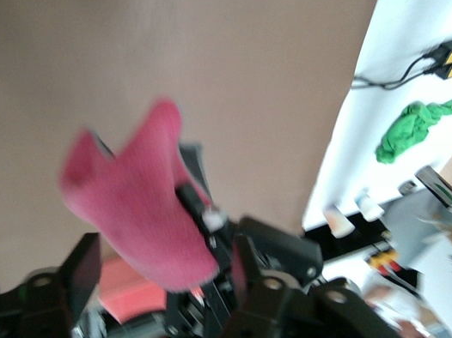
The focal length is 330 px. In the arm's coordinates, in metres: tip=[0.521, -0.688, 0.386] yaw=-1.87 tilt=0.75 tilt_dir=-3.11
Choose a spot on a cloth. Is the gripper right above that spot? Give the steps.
Cloth: pixel (141, 206)
Where the gripper would land: (136, 154)
Gap right in the image ~ -0.005 m
Gap up in the image ~ -0.022 m
Image right, in the arm's axes = (cos(yaw), sin(yaw)) = (cos(-1.87), sin(-1.87)) = (-0.295, -0.956)
Image up, in the arm's axes = (-sin(yaw), cos(yaw)) = (0.956, -0.295)
Move = gap right * image right + gap up * image up = -0.005 * (-0.295, -0.956) + (-0.022) * (0.956, -0.295) = (-0.020, 0.011) m
Target = tip + move = (0.521, -0.688) + (-0.020, 0.011) = (0.501, -0.677) m
Distance to move = sqrt((-0.020)**2 + 0.011**2) = 0.023 m
Lined up (within 0.02 m)? 0.023 >= 0.02, so no
